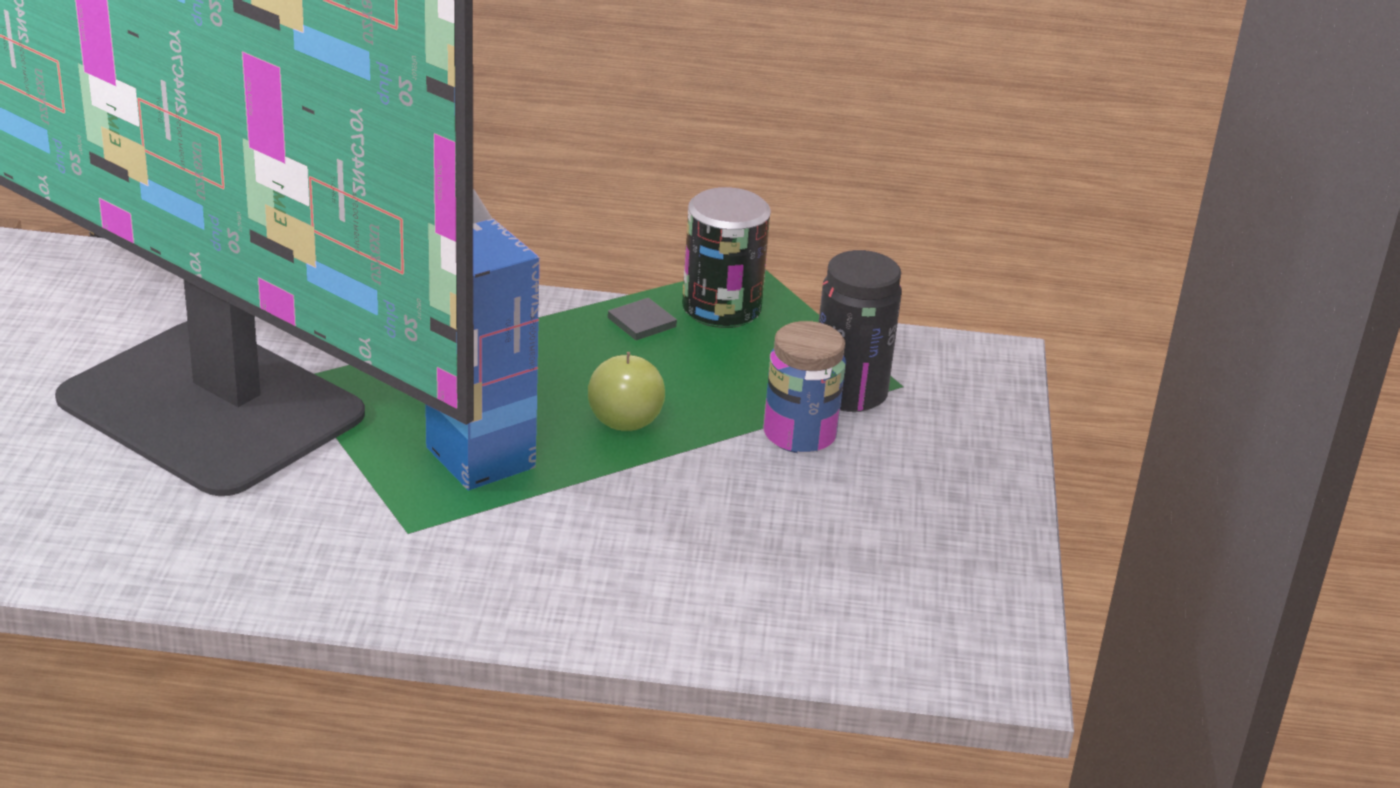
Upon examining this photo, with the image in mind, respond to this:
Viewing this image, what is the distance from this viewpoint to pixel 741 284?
70.56 inches

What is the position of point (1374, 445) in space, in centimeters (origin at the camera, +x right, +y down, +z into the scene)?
(113.2, 8.6, 333.7)

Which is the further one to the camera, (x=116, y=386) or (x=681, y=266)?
(x=681, y=266)

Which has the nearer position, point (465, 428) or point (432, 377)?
point (432, 377)

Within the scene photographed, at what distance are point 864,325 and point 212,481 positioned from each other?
544mm

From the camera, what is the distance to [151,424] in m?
1.621

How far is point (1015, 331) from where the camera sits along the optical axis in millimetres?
3574

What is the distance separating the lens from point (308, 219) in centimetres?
146.7

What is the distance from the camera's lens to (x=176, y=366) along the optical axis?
1.694 meters

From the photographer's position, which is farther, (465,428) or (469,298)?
(465,428)

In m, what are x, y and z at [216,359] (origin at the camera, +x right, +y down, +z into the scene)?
(-0.398, -0.028, 1.638)

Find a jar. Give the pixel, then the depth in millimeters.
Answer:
(804, 387), 1617 millimeters

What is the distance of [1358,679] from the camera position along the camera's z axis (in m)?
2.833

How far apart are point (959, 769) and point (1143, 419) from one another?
3.114 ft

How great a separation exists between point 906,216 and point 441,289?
258.8 cm

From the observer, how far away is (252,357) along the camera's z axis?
1.640 meters

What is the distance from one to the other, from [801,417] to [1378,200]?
1.849ft

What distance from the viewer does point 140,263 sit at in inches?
72.92
